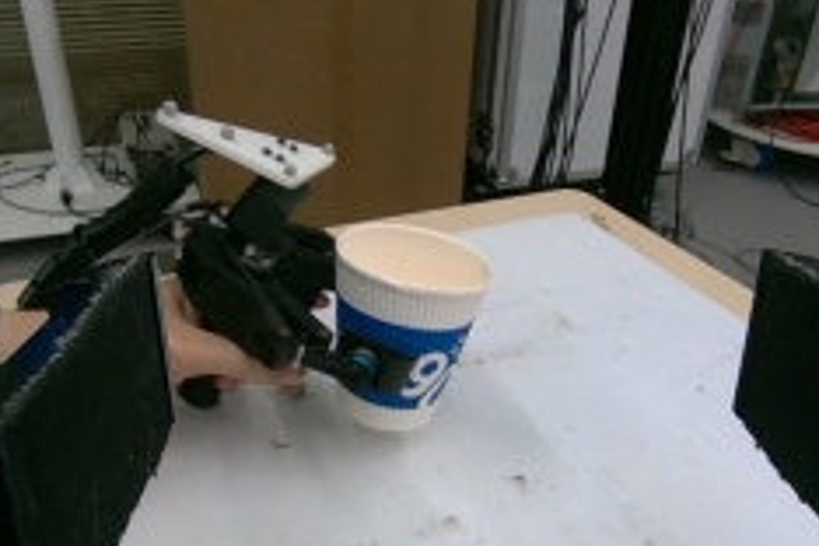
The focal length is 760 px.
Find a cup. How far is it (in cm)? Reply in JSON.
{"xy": [393, 327], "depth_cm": 37.3}
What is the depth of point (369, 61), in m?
1.954
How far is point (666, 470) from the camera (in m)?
0.429
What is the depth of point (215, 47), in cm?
182.0
